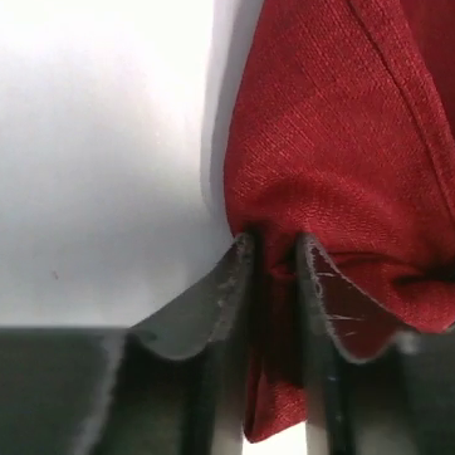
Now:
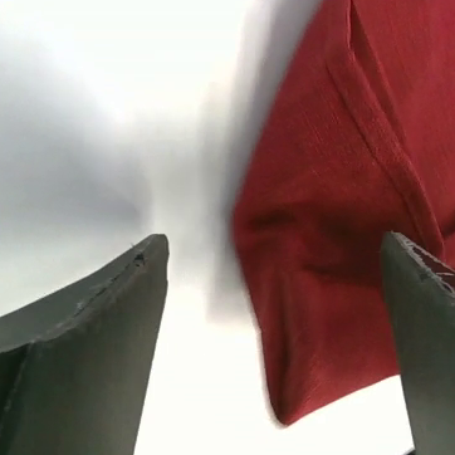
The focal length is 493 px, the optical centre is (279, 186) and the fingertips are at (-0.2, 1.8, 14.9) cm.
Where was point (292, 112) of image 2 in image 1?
[287, 25]
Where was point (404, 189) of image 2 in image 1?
[426, 124]
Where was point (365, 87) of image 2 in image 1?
out of view
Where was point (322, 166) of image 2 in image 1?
[329, 88]
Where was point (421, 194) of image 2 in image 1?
[446, 133]
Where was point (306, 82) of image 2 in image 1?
out of view
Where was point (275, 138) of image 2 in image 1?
[269, 60]
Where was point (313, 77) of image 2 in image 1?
out of view
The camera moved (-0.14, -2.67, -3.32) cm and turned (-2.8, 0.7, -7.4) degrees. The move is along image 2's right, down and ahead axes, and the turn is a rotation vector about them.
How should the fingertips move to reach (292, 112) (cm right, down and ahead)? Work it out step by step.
Match in image 1: (287, 25)
Lens distortion: small
With the camera's turn undone = (287, 25) rotated by (2.8, -0.7, 7.4) degrees = (304, 0)
Parallax in y = 0 - 112 = -112 px
Pixels from centre = 0 - 186 = -186 px
Depth = (focal length * move down - pixels from centre * move ahead) / parallax = (493 * (-2.67) - (-186) * (-3.32)) / (-112) = (-1316.31 - 617.52) / (-112) = -1933.83 / (-112) = 17.3 cm
Right of the camera = (x - centre x) * depth / focal length = (292 - 279) * 17.3 / 493 = 0.5 cm
Down from the camera = (y - centre y) * depth / focal length = (112 - 186) * 17.3 / 493 = -2.6 cm
Offset = (right, down, depth) - fingertips = (0.5, -2.6, 17.3) - (-0.2, 1.8, 14.9) = (0.7, -4.4, 2.4) cm
Between the fingers? no
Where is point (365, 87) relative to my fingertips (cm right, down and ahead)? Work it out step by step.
Match in image 1: out of view, so can't triangulate
Depth: about 17.3 cm
Right of the camera = (x - centre x) * depth / focal length = (365 - 279) * 17.3 / 493 = 3.0 cm
Down from the camera = (y - centre y) * depth / focal length = (87 - 186) * 17.3 / 493 = -3.5 cm
Offset = (right, down, depth) - fingertips = (3.0, -3.5, 17.3) - (-0.2, 1.8, 14.9) = (3.2, -5.3, 2.4) cm
Between the fingers? no
